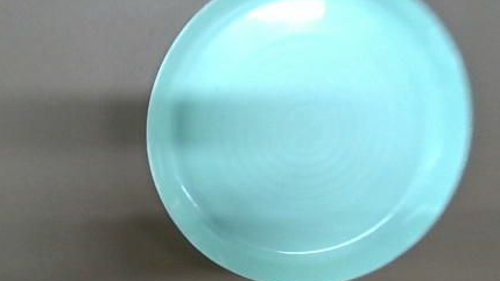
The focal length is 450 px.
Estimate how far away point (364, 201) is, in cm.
28.7
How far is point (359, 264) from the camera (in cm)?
28.6
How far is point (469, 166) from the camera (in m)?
0.29
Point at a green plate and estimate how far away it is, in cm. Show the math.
Location: (309, 123)
Edges: (147, 125), (471, 125)
Size in pixels = 471 − 147 = 324 px
Real size ≈ 19.5 cm
Distance = focal length × real size / size in pixels = 450 × 19.5 / 324 = 27.1 cm
